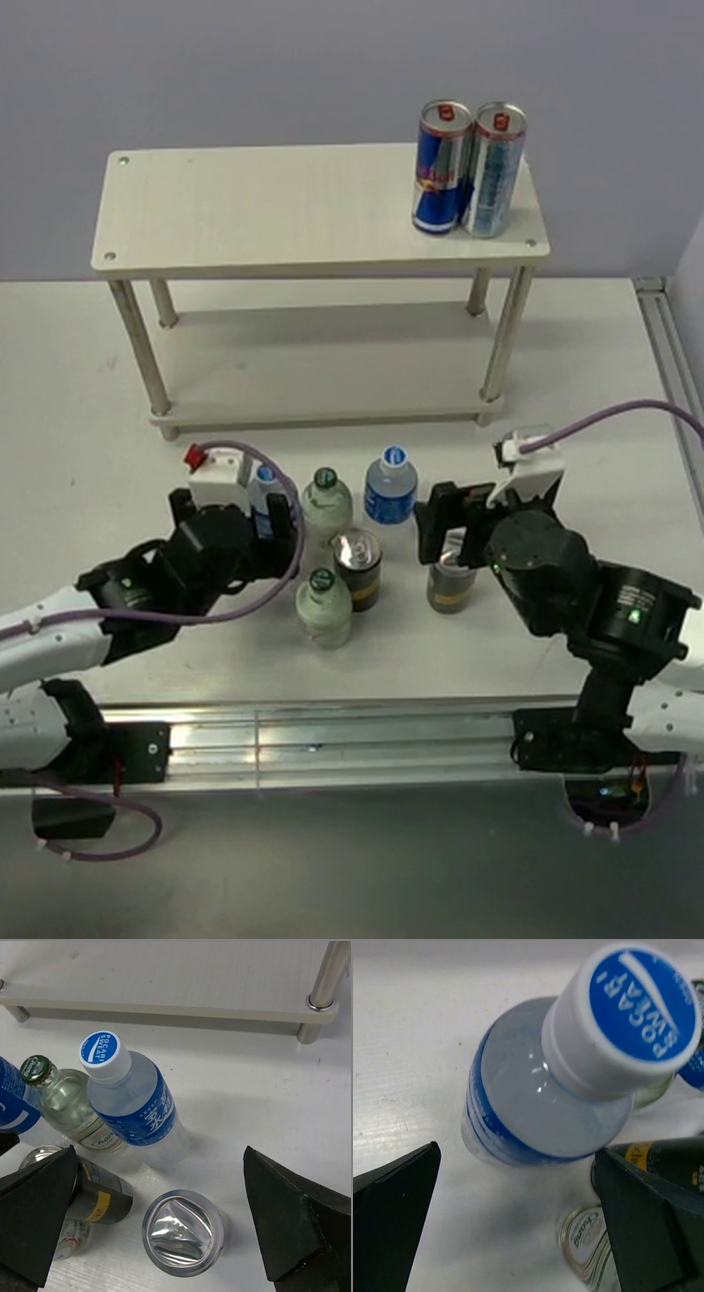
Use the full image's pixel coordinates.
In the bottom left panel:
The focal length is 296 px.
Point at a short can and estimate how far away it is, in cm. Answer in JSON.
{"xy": [181, 1232], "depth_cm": 19.4}
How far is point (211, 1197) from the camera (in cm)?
34.1
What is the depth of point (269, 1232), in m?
0.109
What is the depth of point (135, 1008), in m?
0.392
